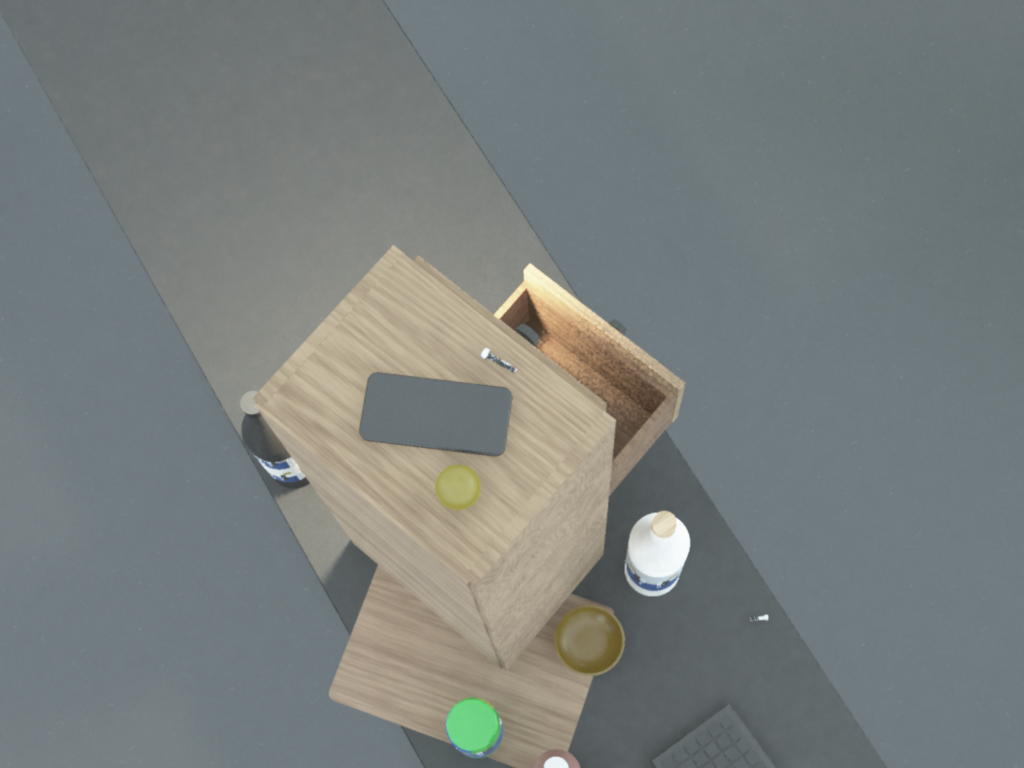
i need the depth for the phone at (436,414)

1.45 m

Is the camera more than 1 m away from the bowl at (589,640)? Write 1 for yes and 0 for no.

1

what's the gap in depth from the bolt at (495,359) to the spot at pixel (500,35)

1.91 m

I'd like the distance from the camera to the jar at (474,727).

1.91 m

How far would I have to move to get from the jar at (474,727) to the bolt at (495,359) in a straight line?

0.64 m

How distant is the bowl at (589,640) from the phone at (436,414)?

0.71 m

